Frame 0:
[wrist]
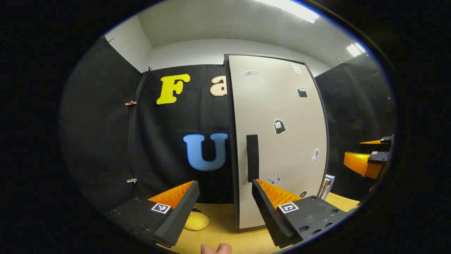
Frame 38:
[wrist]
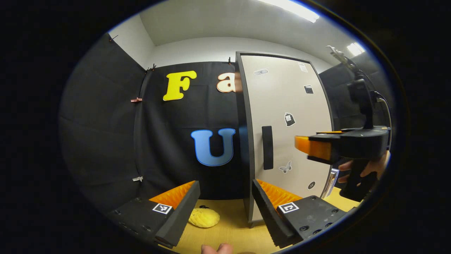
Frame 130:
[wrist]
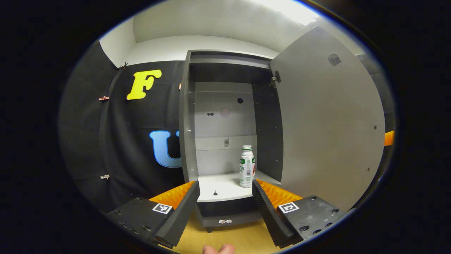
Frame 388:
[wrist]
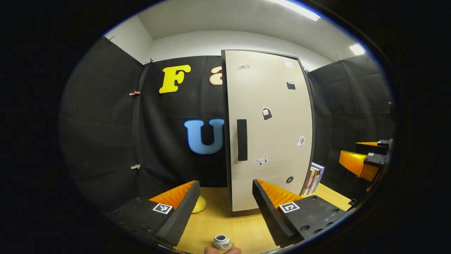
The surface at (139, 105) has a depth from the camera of 76.7 cm.
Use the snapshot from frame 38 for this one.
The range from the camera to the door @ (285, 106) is 33.9 cm.
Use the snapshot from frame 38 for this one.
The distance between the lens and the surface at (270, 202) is 7.8 cm.
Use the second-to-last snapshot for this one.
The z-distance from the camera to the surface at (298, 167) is 29.7 cm.
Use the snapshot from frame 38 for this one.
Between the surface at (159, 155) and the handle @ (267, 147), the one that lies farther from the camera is the surface at (159, 155).
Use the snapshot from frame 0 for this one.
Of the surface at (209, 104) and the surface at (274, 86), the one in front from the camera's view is the surface at (274, 86).
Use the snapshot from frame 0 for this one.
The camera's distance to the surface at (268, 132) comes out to 31.8 cm.
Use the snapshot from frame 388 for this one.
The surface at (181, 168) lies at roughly 83.4 cm from the camera.
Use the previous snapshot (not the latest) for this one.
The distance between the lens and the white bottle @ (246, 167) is 40.8 cm.
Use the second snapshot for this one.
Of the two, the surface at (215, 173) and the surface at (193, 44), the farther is the surface at (193, 44).
